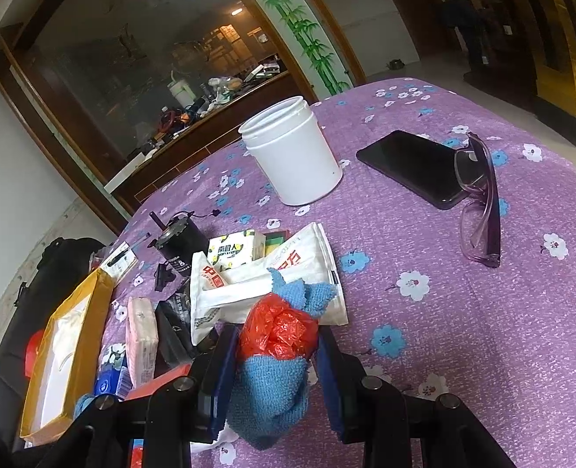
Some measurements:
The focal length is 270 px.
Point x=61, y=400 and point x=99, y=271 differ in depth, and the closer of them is point x=61, y=400.
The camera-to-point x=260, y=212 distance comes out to 0.34 m.
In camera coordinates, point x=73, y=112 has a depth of 1.13 m.
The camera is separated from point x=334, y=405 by 0.07 m.
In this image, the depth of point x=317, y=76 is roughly 1.14 m.
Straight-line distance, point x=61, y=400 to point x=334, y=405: 0.45 m.
